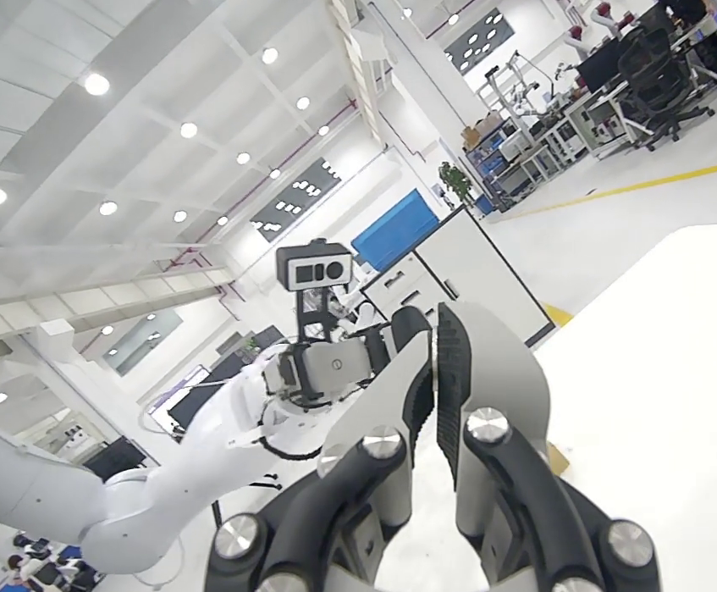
- Point (x=583, y=5) is how far from the camera?
- 19.8 feet.
- Which is more close to camera, point (x=28, y=403) or point (x=183, y=80)?
- Point (x=183, y=80).
- How much farther than point (x=669, y=141) is point (x=445, y=113) from the camera?
- 5.4 feet.
